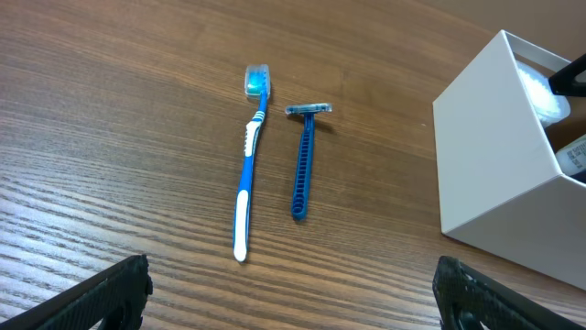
Note to self: check how much farther the surface at column 535, row 14 is from the camera than the surface at column 104, row 181.
34.5cm
Estimate the real-world distance between the surface at column 78, row 188 and the surface at column 104, row 181.
1.5cm
Tell me the distance from the viewpoint to the surface at column 130, row 218.
19.3cm
Which one's further back, the surface at column 367, row 259 or the surface at column 546, row 281?
the surface at column 546, row 281
Work out how far the surface at column 78, row 188 is from the camera's viewpoint.
19.4cm
